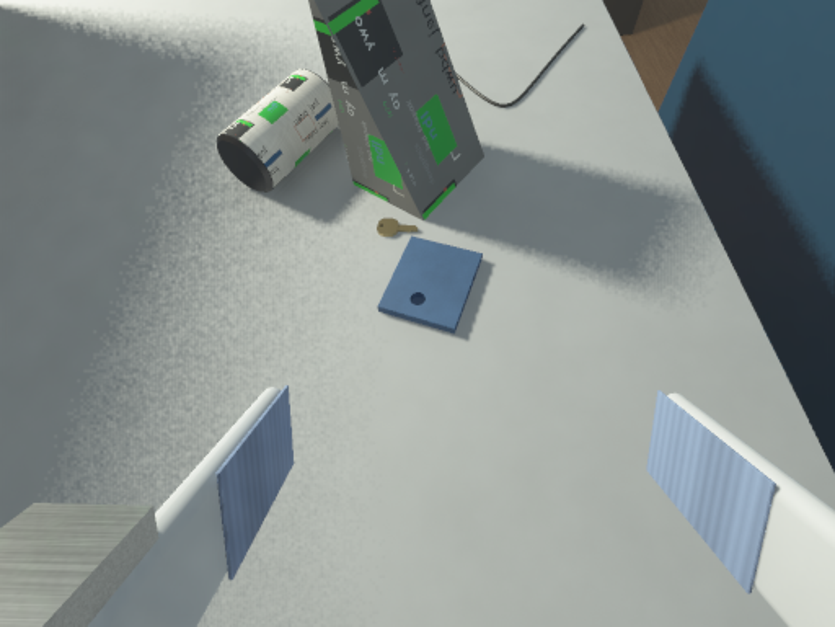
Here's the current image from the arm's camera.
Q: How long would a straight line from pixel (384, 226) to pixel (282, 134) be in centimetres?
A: 13.0 cm
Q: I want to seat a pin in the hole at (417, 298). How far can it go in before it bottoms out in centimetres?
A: 0.7 cm
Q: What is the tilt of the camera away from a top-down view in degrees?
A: 31 deg
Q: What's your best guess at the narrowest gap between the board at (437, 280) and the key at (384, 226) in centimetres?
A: 1.0 cm
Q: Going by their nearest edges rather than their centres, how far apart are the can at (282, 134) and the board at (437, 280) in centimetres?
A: 14.7 cm
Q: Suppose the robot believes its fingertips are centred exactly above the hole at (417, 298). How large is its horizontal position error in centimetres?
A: 16.9 cm
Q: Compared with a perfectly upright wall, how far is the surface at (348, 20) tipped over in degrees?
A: 26 deg
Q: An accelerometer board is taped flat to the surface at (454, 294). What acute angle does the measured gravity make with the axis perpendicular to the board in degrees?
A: 0 deg
